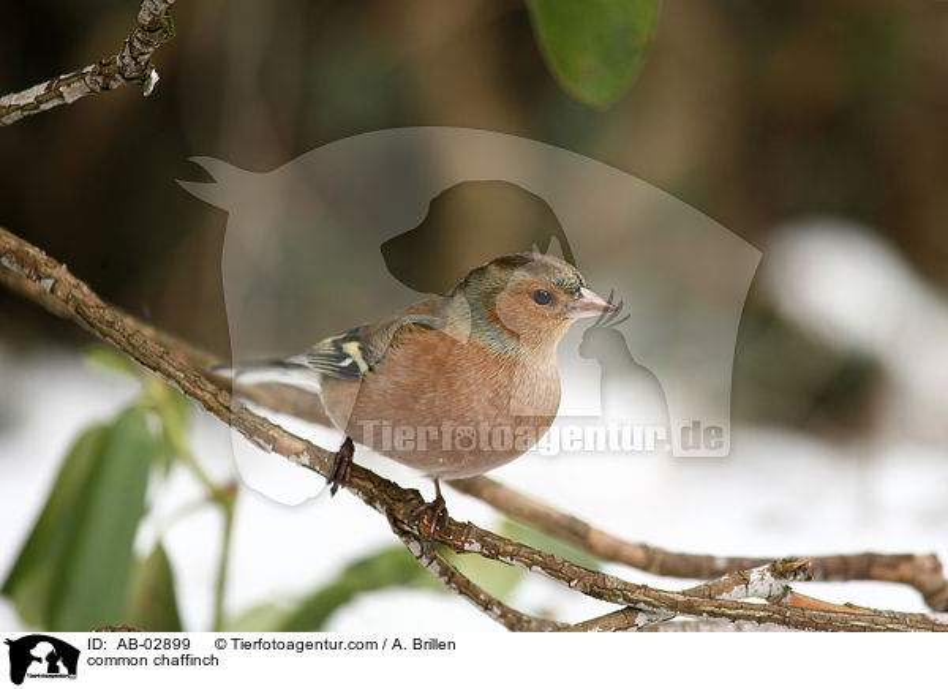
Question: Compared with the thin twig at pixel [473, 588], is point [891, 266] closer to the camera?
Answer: no

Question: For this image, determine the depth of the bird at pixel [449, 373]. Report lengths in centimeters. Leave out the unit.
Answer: 36.3

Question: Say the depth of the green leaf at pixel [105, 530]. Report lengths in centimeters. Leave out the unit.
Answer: 44.6

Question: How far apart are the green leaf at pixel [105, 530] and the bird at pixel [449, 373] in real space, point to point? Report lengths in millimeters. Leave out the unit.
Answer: 138

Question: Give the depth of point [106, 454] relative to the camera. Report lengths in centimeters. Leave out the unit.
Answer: 45.1

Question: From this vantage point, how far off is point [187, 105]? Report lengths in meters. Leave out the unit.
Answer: 0.458

